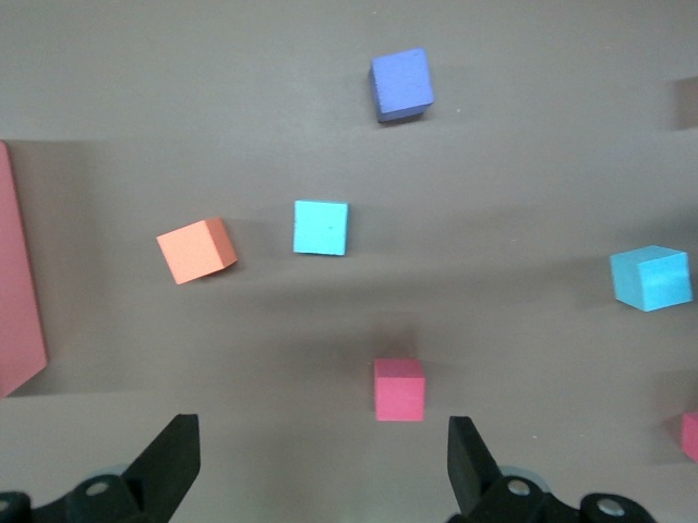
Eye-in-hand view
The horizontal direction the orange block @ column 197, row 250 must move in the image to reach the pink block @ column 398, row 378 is right.
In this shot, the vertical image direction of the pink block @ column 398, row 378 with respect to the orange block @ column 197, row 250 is down.
